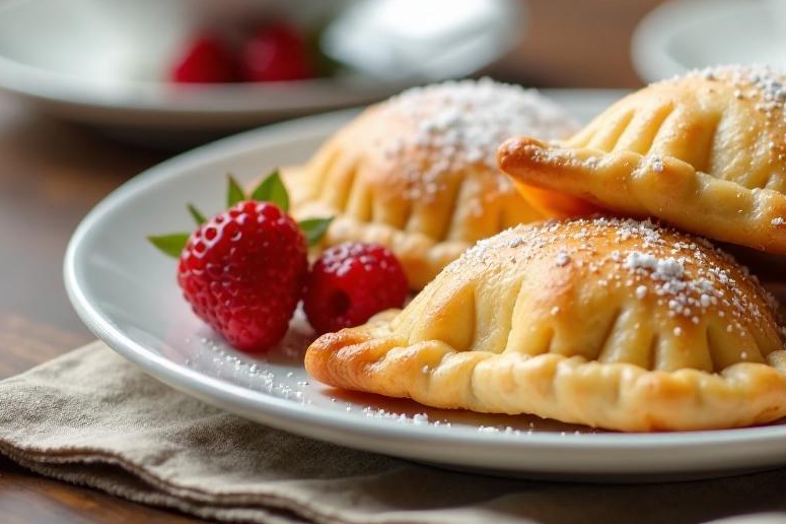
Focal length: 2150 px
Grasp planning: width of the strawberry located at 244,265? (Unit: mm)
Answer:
33mm.
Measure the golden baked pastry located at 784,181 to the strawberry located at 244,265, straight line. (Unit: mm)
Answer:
110mm.
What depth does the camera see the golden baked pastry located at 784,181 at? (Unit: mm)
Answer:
428mm.
